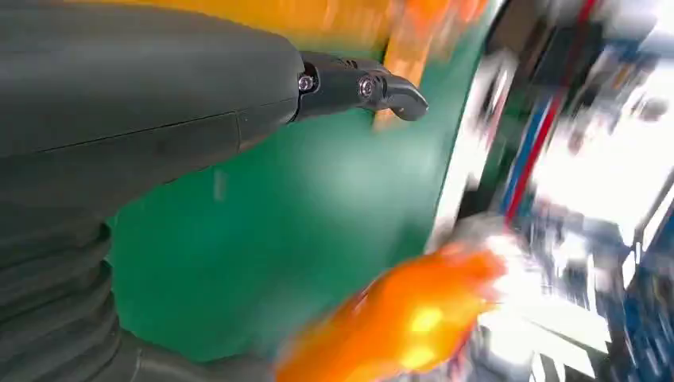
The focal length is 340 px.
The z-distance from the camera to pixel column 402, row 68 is 46.8 centimeters.
